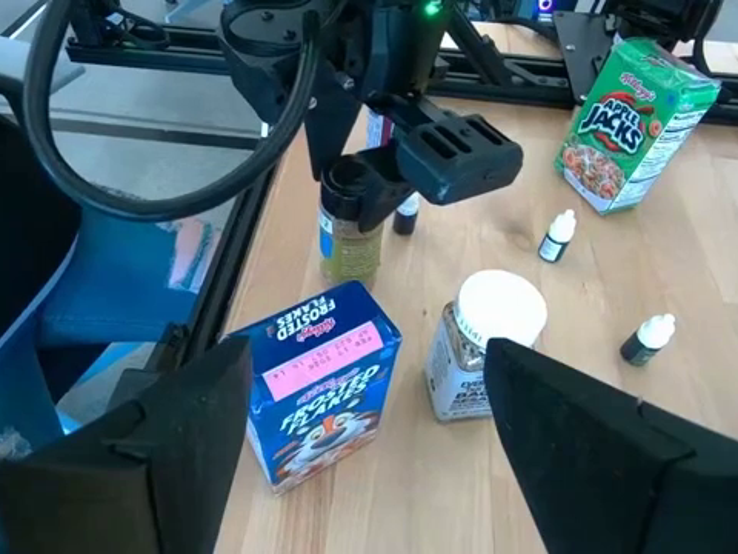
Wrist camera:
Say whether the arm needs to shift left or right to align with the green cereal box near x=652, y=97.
right
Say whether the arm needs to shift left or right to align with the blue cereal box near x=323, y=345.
left
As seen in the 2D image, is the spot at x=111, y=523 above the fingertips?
no
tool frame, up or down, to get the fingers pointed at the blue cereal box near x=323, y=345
down
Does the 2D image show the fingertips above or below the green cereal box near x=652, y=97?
below
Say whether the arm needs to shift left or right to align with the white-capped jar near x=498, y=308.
right
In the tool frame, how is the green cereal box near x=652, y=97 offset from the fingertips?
right: 23.4cm / up: 5.0cm / forward: 30.0cm
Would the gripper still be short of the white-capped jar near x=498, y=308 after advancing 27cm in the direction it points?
no
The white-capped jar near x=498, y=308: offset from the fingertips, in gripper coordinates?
right: 7.7cm / down: 4.9cm / forward: 13.5cm
